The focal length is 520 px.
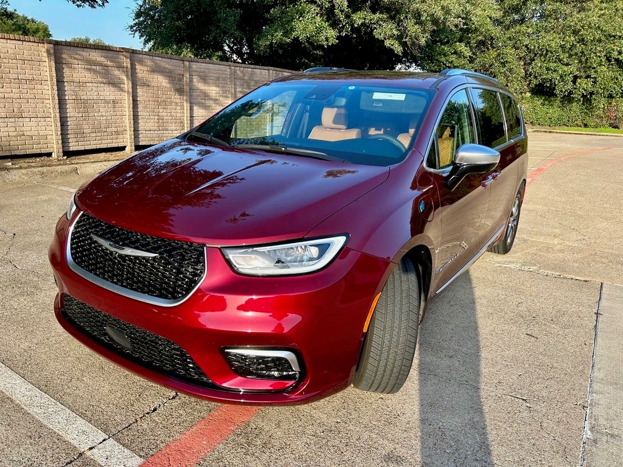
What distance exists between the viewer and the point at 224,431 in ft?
8.07

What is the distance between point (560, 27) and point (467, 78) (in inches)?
1066

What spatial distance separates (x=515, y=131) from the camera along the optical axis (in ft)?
17.0

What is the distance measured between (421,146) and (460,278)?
2004 mm

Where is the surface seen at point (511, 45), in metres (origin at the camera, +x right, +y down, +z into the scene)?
(10.05, -9.47, 26.22)

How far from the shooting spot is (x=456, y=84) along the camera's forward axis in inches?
146

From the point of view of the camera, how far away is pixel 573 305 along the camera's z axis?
4215 millimetres

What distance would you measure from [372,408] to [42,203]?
17.9 feet

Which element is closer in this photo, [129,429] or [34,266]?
[129,429]

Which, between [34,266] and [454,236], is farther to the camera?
[34,266]

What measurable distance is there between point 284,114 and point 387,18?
648 inches

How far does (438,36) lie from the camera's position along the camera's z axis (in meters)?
22.9

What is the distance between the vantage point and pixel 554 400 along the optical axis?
9.37 feet

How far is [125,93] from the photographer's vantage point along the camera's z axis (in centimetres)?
994

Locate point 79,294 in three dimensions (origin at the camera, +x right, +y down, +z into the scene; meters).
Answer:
(-1.10, 0.29, 2.46)

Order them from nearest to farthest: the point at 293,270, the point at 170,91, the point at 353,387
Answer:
the point at 293,270 → the point at 353,387 → the point at 170,91

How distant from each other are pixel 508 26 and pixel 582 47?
3.87 metres

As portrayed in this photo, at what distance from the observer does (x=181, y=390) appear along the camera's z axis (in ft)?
7.31

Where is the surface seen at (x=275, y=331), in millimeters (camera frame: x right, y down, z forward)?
(-144, 395, 2105)

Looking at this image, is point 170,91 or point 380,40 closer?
point 170,91

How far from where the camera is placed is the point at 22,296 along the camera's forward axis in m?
3.77

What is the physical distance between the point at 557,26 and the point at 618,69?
12.2 feet

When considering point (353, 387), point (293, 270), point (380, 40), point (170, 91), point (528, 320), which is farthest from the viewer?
point (380, 40)
